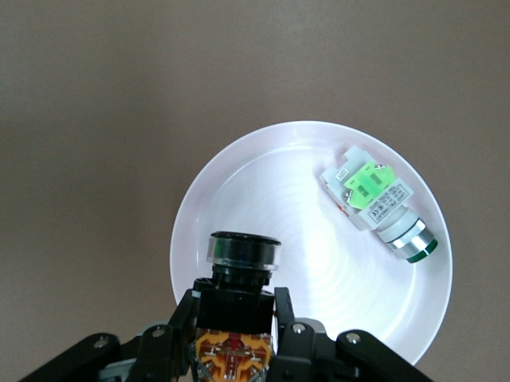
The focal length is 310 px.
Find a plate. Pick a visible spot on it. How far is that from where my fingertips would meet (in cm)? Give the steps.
Where the fingertips would meet: at (236, 304), depth ≈ 16.4 cm
Plate: at (260, 187), depth ≈ 22.6 cm
Forward = object depth − fingertip depth = 22.6 − 16.4 = 6.2 cm
Right of the fingertips ≈ 1.4 cm
Down from the fingertips ≈ -6.3 cm
Straight-line distance = √(forward² + right² + down²) = √(6.2² + 1.4² + (-6.3)²) = 8.9 cm
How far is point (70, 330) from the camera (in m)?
0.219
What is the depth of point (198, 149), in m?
0.236
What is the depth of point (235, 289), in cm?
13.1
